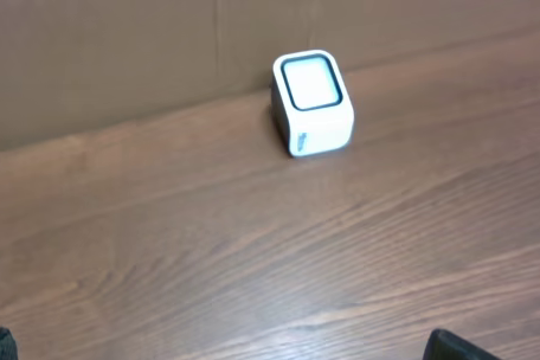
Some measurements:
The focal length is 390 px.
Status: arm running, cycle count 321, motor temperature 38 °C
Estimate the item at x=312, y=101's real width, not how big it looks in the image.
around 10.0 centimeters
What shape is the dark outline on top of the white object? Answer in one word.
Square
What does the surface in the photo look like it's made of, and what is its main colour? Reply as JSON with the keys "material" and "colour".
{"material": "wood", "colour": "brown"}
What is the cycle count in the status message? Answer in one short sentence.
The cycle count is 321.
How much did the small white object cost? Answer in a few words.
Can't tell from the photo.
